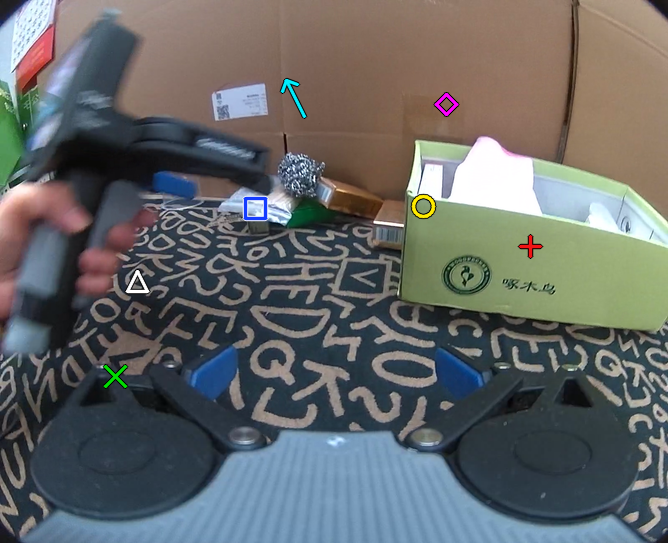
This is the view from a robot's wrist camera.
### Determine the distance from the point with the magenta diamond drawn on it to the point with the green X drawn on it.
about 350 mm

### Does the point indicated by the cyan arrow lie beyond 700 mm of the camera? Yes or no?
no

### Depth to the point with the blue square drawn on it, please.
about 296 mm

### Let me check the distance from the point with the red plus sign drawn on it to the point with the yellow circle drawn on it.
about 77 mm

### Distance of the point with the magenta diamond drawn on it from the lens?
about 283 mm

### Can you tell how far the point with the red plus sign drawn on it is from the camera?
about 173 mm

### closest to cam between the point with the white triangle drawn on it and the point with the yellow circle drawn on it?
the point with the yellow circle drawn on it

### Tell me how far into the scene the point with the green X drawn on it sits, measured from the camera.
about 69 mm

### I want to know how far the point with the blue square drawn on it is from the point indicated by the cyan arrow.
about 158 mm

